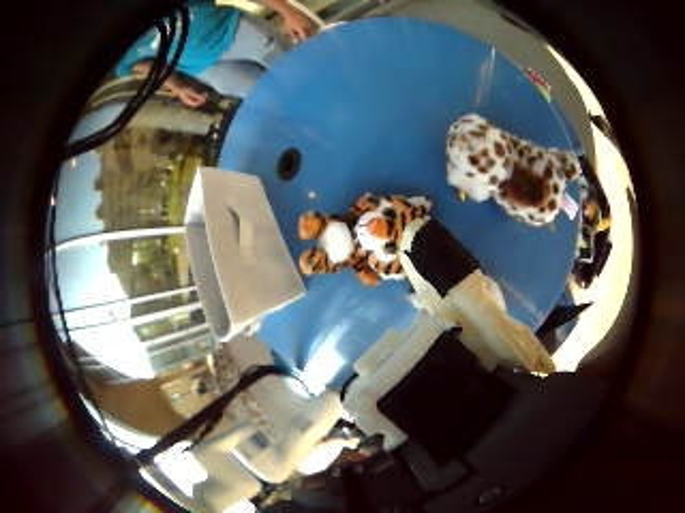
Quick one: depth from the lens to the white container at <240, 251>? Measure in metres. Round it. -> Roughly 0.25 m
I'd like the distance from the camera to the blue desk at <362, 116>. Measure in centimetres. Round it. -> Roughly 22 cm
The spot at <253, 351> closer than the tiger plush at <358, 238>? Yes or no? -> No
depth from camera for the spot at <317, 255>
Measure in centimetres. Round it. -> Roughly 20 cm
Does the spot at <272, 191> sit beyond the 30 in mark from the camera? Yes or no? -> No
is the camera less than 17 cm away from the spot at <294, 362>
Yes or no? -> No
